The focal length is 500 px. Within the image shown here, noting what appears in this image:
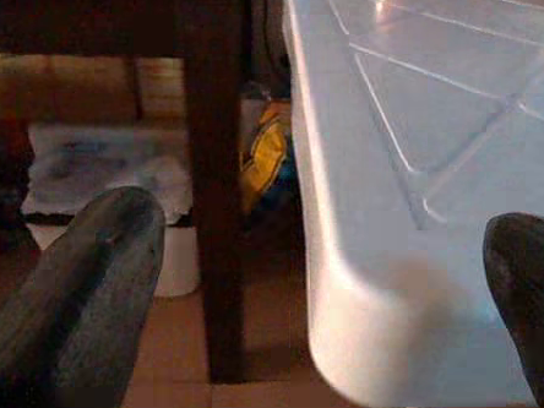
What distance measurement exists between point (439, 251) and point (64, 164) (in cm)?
96.4

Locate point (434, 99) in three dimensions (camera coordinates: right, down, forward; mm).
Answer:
(76, -48, 224)

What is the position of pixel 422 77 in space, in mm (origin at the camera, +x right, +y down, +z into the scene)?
(77, -65, 246)

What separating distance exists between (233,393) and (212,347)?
110 mm

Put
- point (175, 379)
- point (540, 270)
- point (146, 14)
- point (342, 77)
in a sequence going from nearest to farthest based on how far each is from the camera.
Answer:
1. point (540, 270)
2. point (342, 77)
3. point (146, 14)
4. point (175, 379)

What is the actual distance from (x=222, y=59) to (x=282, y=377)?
619mm

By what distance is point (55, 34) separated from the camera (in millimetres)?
495

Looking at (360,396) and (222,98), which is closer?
(360,396)

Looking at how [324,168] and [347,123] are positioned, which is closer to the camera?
[324,168]

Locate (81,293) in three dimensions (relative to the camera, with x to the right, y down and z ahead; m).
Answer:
(-0.025, 0.012, 0.067)

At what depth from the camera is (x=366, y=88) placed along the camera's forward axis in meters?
0.231

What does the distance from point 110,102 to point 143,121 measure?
77 mm

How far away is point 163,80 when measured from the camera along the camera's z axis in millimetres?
1032

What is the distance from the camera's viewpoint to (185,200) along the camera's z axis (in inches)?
35.84

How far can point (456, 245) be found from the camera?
138 mm

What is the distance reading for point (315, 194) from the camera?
163 millimetres

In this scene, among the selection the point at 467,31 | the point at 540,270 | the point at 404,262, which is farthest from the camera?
the point at 467,31

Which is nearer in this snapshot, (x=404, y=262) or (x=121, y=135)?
(x=404, y=262)

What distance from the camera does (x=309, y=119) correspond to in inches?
8.00

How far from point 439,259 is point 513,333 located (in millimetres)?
44

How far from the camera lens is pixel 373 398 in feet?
0.429

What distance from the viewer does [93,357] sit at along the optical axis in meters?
0.069

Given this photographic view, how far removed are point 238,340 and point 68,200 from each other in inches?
15.75
